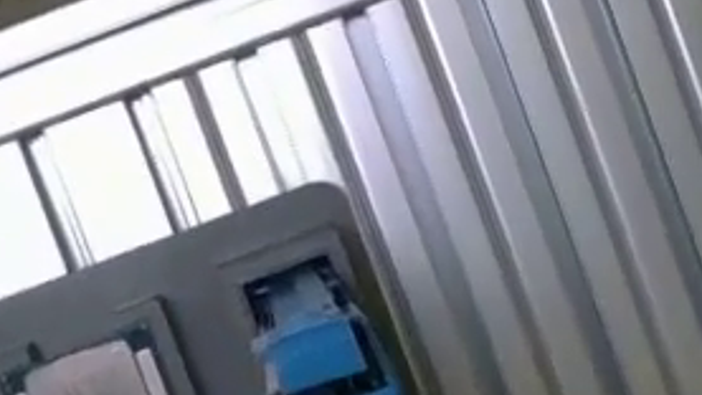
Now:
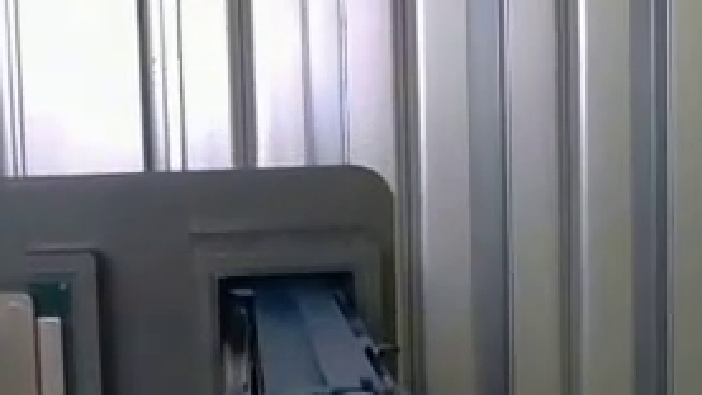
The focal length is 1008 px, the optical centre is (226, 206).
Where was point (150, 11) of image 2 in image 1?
[141, 123]
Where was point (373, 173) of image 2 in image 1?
[325, 183]
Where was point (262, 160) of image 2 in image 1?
[248, 199]
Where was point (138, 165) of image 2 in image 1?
[167, 231]
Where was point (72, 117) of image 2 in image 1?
[112, 213]
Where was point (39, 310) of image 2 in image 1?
[134, 348]
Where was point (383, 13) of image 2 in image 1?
[297, 73]
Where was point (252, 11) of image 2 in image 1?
[208, 102]
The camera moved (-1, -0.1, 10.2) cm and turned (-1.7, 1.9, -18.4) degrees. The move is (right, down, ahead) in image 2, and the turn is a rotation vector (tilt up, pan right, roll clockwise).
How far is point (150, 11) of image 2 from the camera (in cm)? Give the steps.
Same point in image 1: (141, 123)
Lens distortion: small
Without the rotation = (141, 123) rotated by (1.7, -1.9, 18.4) degrees = (143, 65)
Shift in y = 65 - 11 = 54 px
Pixels from centre = 65 - 206 = -141 px
Depth = (focal length × move down - pixels from centre × move ahead) / shift = (1008 × (-0.1) - (-141) × 10.2) / 54 = (-100.8 - (-1438.2)) / 54 = 1337.4 / 54 = 24.8 cm
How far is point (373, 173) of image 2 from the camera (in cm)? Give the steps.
Same point in image 1: (325, 183)
Lens distortion: small
Without the rotation = (325, 183) rotated by (1.7, -1.9, 18.4) degrees = (299, 181)
Shift in x = 299 - 373 = -74 px
Pixels from centre = 299 - 226 = 73 px
Depth = (focal length × move right - pixels from centre × move ahead) / shift = (1008 × (-1) - 73 × 10.2) / (-74) = (-1008 - 744.6) / (-74) = -1752.6 / (-74) = 23.7 cm
